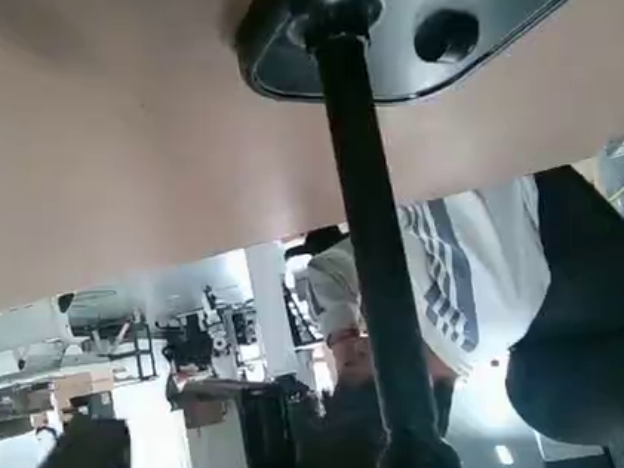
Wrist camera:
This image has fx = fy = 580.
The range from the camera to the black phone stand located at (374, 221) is 8 in.
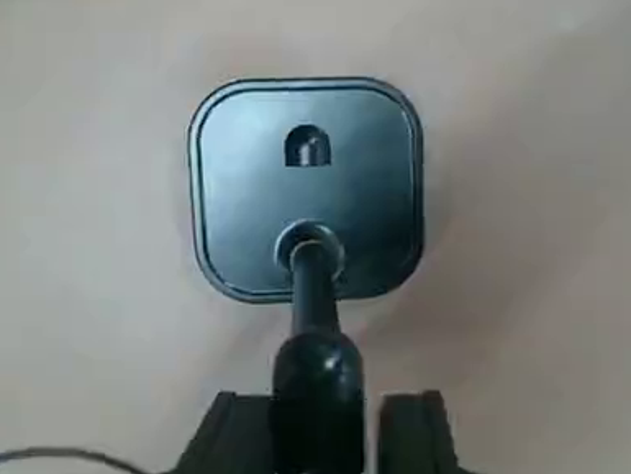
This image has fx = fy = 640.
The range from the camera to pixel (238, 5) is 14 in.
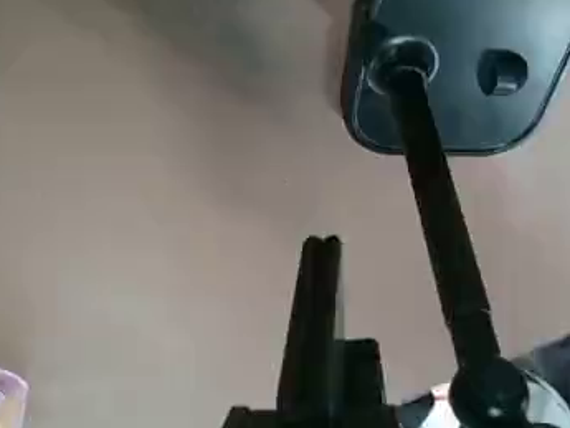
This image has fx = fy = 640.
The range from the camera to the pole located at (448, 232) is 10 in.
